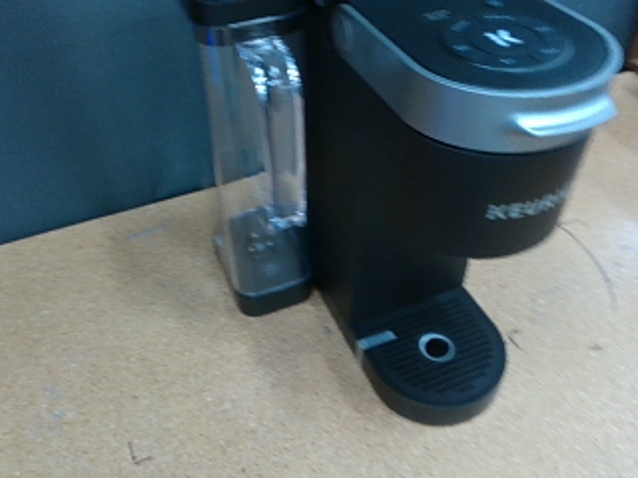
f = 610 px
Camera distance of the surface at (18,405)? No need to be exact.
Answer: The surface at (18,405) has a depth from the camera of 51 cm.
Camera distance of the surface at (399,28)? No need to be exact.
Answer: The surface at (399,28) has a depth from the camera of 34 cm.
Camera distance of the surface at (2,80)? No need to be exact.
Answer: The surface at (2,80) has a depth from the camera of 57 cm.
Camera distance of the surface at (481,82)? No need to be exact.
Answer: The surface at (481,82) has a depth from the camera of 30 cm.
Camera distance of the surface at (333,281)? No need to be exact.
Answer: The surface at (333,281) has a depth from the camera of 54 cm.
